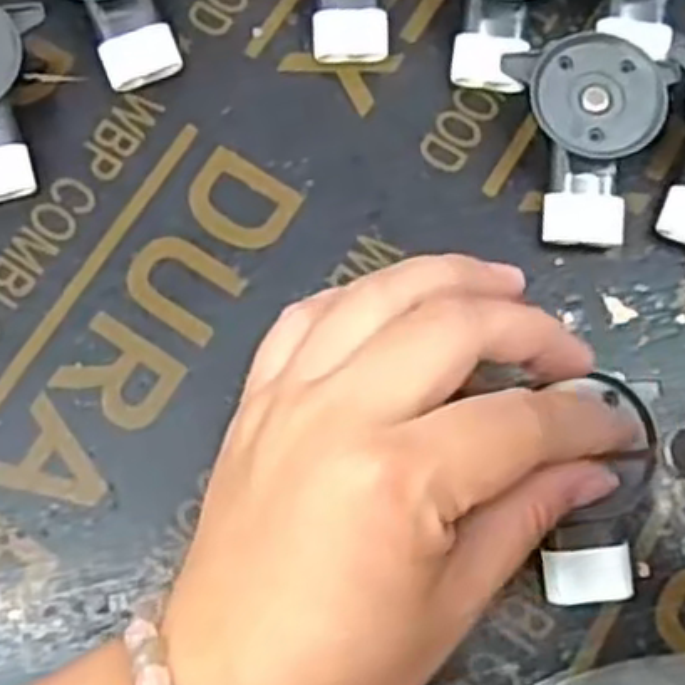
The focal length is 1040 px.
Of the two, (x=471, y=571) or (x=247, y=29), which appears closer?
(x=471, y=571)

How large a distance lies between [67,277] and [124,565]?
0.096 meters

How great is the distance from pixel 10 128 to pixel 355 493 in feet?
0.619

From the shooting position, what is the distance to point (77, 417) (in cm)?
33.9

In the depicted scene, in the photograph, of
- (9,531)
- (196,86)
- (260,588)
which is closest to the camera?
(260,588)

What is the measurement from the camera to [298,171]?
360 millimetres

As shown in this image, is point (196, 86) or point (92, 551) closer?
point (92, 551)

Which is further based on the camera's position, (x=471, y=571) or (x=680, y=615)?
(x=680, y=615)

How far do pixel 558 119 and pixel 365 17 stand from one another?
0.079m

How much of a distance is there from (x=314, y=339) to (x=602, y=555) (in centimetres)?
11.6

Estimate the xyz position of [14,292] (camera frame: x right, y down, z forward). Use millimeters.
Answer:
(-111, -17, 348)

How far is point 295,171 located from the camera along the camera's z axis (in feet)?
1.181

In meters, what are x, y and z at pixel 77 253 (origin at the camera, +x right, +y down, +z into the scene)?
(-0.090, -0.030, 0.352)

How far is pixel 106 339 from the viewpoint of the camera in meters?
0.344

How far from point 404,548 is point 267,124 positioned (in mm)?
178

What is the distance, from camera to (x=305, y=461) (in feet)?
0.832

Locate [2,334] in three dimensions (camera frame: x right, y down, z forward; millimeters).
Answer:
(-113, -3, 345)

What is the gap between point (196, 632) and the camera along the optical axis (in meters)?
0.262

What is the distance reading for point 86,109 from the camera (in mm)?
363

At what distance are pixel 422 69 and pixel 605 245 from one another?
8.9 centimetres

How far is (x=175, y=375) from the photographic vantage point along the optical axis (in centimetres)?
34.3

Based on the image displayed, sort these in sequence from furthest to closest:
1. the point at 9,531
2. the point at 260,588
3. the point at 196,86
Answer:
the point at 196,86 → the point at 9,531 → the point at 260,588

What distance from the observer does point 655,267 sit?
35.4cm
